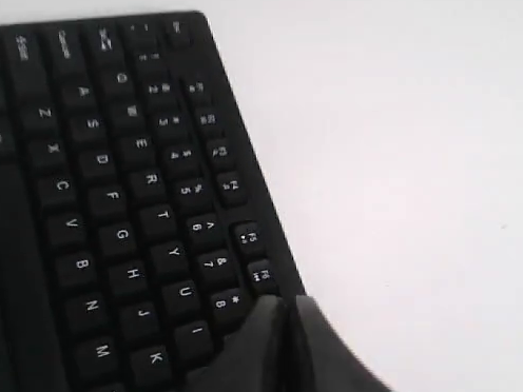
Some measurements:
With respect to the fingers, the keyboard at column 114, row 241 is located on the left.
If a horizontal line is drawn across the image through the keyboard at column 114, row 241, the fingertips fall below it.
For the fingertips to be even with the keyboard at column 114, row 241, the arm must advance 11.0 centimetres.
